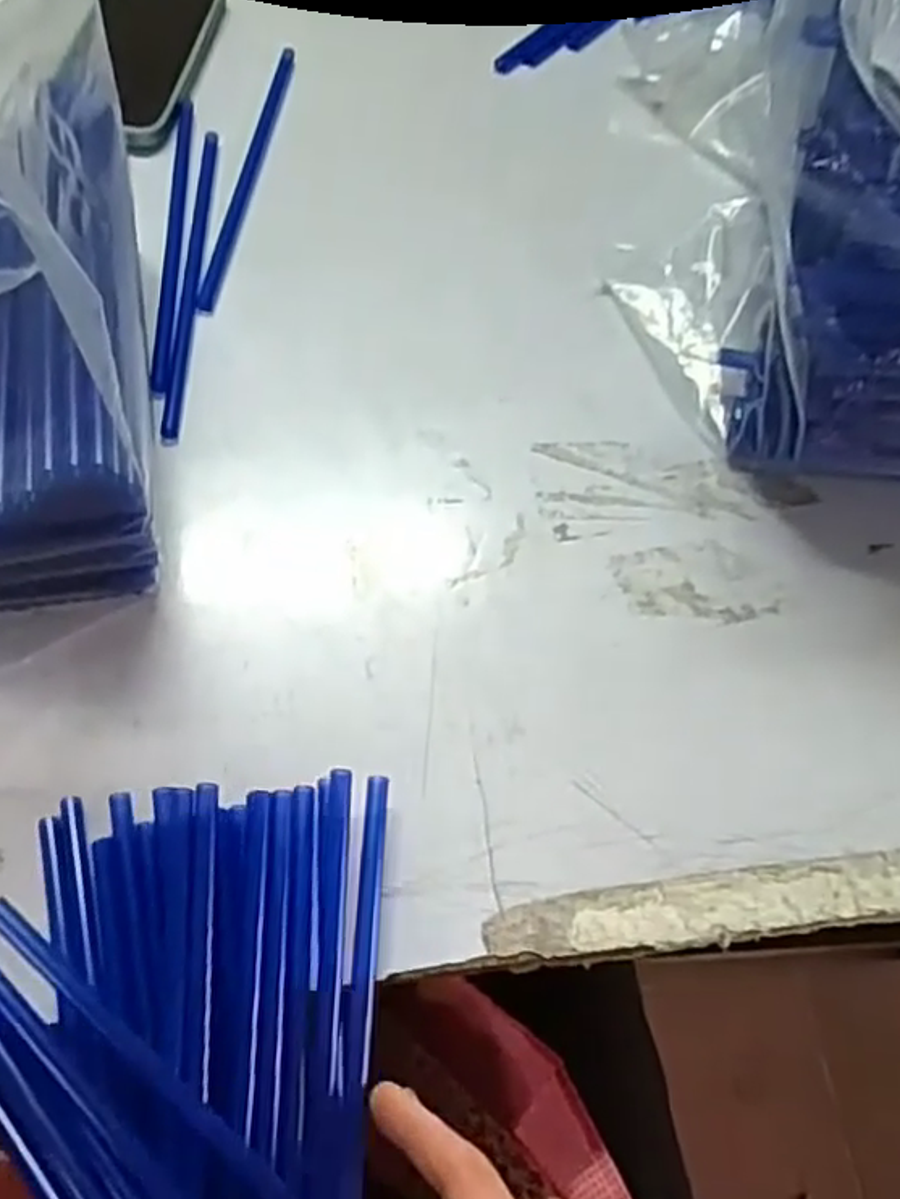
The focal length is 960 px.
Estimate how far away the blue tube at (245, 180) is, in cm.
54.7
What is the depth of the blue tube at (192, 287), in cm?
50.7
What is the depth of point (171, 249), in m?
0.516
